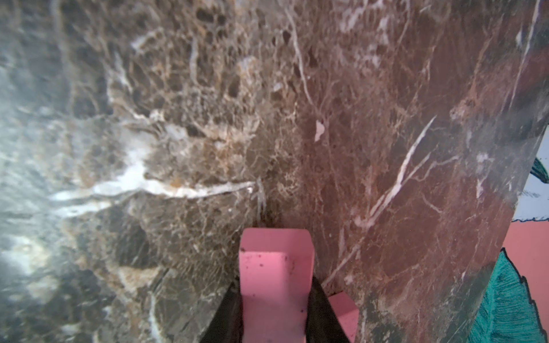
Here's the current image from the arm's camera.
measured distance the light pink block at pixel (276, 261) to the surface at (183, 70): 74 millimeters
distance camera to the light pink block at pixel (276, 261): 74 millimeters
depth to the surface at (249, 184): 90 millimeters
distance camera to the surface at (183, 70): 69 millimeters
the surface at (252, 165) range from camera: 88 millimeters
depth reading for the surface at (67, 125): 62 millimeters
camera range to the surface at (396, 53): 100 millimeters
